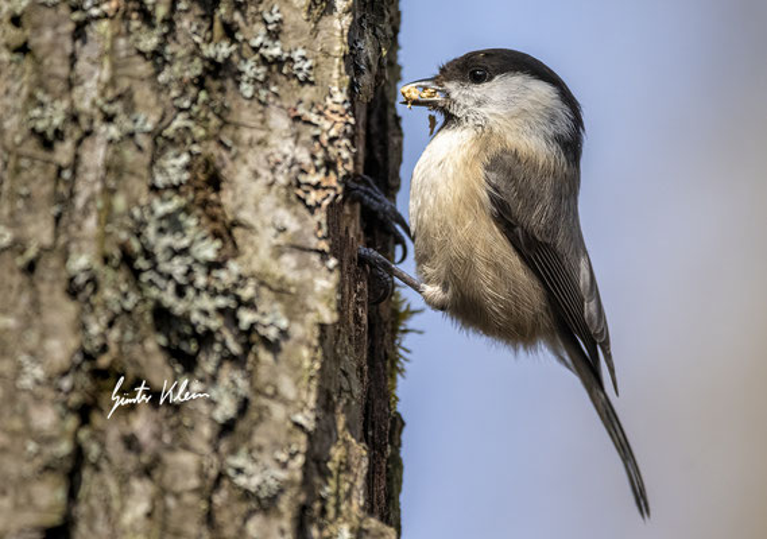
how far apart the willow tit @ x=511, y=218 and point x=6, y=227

128 millimetres

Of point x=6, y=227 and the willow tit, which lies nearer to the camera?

point x=6, y=227

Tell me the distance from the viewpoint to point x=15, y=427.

166 millimetres

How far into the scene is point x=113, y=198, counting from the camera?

173 millimetres

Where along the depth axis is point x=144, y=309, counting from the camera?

172 millimetres

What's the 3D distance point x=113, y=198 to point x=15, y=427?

37 millimetres

